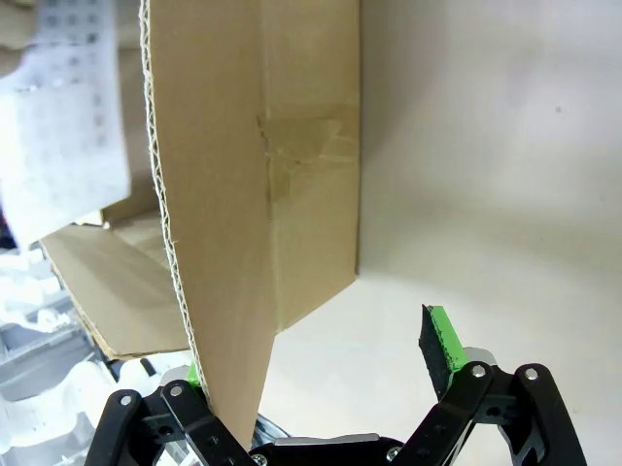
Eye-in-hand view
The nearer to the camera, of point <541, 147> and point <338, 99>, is point <541, 147>.
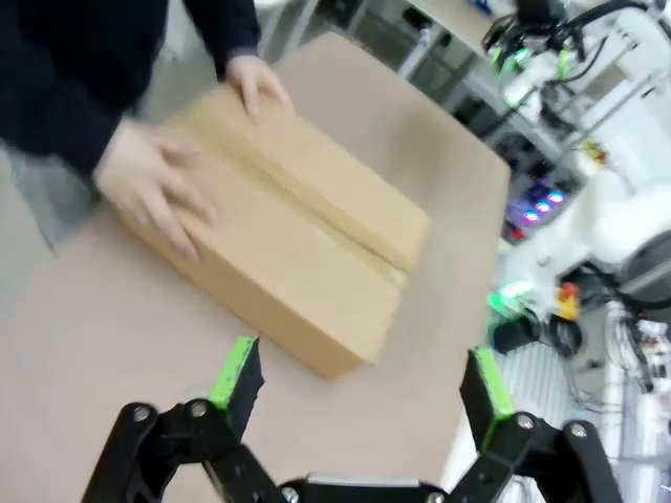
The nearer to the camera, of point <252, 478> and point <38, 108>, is point <252, 478>.
